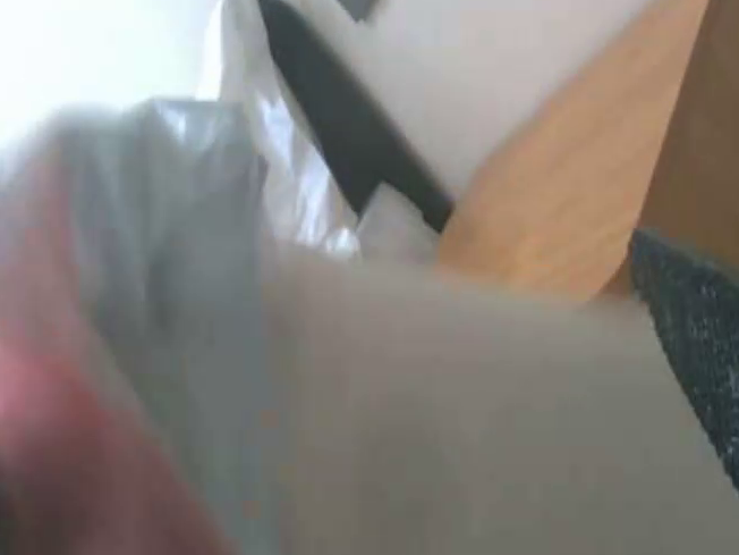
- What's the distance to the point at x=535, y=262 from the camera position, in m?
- approximately 0.450 metres
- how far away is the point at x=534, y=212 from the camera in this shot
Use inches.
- approximately 20.4 inches
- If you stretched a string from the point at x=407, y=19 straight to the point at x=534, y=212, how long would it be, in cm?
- approximately 40.4 centimetres
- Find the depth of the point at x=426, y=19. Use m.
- approximately 0.801 metres
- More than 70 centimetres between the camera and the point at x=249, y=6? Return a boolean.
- true
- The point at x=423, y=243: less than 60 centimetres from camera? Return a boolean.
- false
